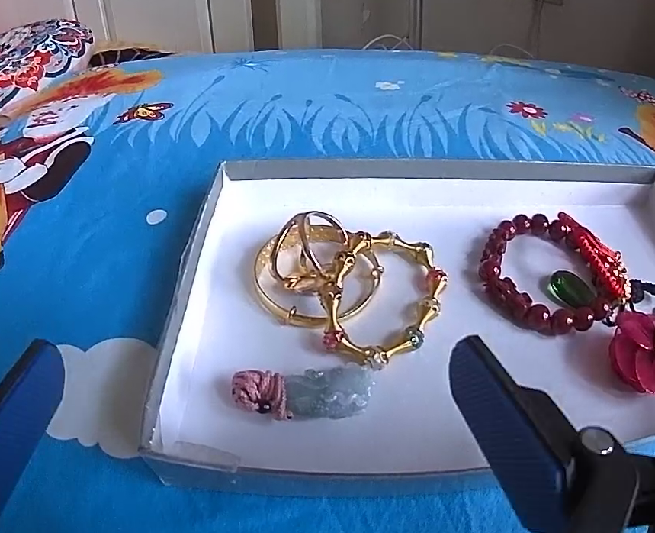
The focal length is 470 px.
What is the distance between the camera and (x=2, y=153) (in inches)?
12.12

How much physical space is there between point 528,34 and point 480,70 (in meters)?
0.41

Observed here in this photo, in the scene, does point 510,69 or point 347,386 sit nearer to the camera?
point 347,386

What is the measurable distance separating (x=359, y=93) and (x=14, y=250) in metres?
0.29

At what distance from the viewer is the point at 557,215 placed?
24.9 centimetres

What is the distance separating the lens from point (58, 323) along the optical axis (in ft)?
0.68

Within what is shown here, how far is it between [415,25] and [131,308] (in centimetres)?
65.3

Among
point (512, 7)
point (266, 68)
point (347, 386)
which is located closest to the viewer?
point (347, 386)

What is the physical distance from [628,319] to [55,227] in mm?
319

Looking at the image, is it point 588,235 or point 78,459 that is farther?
point 588,235

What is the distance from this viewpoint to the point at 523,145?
0.33 meters

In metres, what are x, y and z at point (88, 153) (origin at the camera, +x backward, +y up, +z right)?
(-0.310, 0.082, -0.176)

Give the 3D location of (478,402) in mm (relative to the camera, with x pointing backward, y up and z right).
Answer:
(-102, -31, 35)

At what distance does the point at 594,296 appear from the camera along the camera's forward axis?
0.21 meters

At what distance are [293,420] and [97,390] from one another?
0.282ft

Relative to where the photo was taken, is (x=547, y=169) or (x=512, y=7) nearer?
(x=547, y=169)

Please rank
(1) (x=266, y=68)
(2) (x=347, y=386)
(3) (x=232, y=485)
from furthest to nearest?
(1) (x=266, y=68), (2) (x=347, y=386), (3) (x=232, y=485)

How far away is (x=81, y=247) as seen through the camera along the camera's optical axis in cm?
24.4

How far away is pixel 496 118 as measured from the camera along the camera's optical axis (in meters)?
0.36

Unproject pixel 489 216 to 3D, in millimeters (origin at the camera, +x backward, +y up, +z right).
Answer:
(-259, 27, 94)

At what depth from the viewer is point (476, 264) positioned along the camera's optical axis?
23.6 cm

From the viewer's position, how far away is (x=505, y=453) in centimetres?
8.7

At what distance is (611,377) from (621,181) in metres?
0.14
